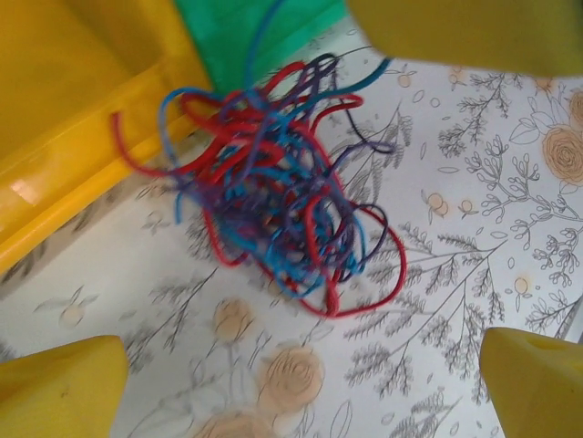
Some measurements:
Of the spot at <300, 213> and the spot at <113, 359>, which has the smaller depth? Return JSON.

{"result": "spot at <113, 359>"}

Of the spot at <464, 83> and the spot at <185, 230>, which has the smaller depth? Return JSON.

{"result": "spot at <185, 230>"}

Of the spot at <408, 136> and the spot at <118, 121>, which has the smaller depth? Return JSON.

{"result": "spot at <118, 121>"}

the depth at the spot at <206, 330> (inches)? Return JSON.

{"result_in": 6.2}

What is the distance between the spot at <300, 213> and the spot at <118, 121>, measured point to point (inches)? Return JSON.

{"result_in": 2.9}

